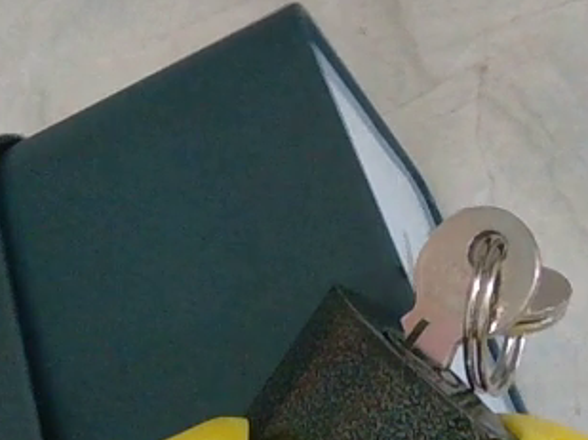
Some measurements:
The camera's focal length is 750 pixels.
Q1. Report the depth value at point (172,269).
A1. About 118 millimeters.

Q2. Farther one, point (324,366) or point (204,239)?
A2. Point (204,239).

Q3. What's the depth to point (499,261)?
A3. About 90 millimeters.

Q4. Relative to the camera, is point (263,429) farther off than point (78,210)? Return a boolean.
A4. False

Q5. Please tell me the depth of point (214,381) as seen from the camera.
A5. About 111 millimeters.

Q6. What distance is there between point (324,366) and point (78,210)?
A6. About 57 millimeters.

